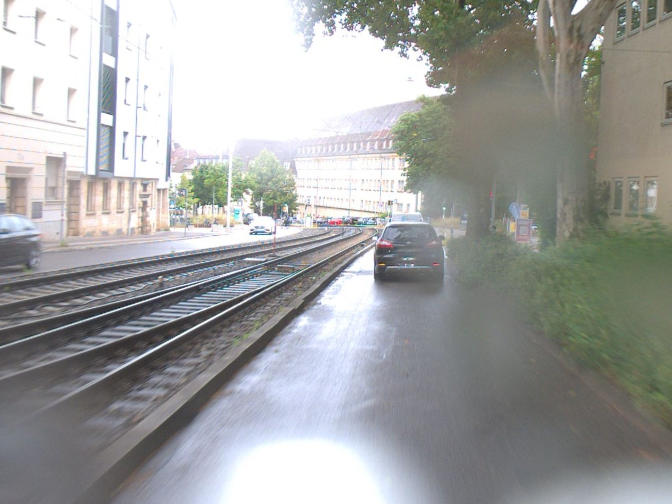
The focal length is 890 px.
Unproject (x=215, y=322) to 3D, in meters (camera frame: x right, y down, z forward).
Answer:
(-1.70, 0.95, 12.85)

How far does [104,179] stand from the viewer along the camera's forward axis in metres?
50.5

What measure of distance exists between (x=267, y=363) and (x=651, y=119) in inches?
849

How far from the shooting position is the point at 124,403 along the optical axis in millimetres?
7945

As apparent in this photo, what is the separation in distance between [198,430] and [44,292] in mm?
12205

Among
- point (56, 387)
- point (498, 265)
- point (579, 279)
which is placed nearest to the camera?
point (56, 387)

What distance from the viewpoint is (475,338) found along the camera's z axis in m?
11.7

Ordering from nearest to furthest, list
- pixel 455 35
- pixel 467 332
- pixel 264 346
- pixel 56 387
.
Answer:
pixel 56 387
pixel 264 346
pixel 467 332
pixel 455 35

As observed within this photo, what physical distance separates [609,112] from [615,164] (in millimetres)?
2032

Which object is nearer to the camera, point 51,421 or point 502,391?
point 51,421

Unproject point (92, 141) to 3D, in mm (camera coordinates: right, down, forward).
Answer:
(-12680, -5543, 47662)

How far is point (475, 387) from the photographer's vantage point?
8.33 m

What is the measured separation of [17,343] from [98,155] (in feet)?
128

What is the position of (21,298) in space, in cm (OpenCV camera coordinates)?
(-584, 81, 1719)

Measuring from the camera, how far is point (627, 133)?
97.9 feet

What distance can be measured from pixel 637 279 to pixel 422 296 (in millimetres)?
10622

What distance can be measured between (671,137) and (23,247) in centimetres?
1857

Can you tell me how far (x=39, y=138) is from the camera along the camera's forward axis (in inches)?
1614

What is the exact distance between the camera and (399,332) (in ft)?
41.2

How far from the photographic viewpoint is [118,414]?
7432 mm

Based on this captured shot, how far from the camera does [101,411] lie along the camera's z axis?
741 centimetres

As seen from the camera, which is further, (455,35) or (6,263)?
(455,35)

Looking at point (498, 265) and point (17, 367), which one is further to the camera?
point (498, 265)
